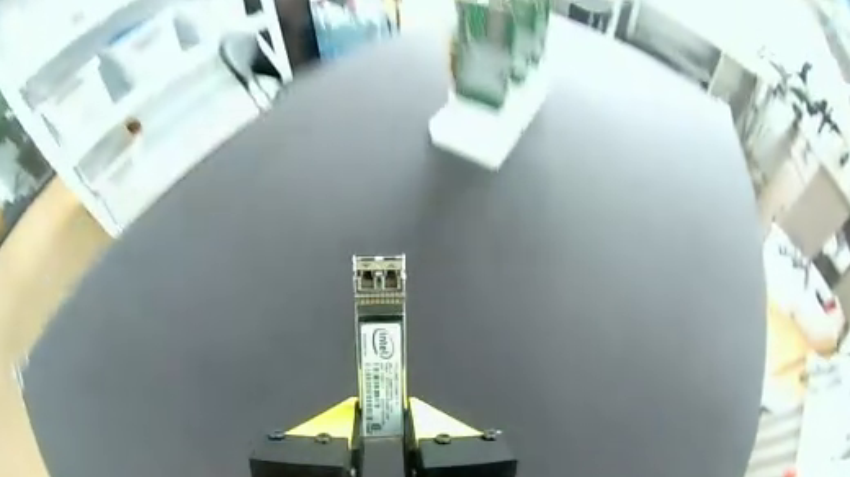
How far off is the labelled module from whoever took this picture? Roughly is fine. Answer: 109 mm.
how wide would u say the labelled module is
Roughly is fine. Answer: About 15 mm.
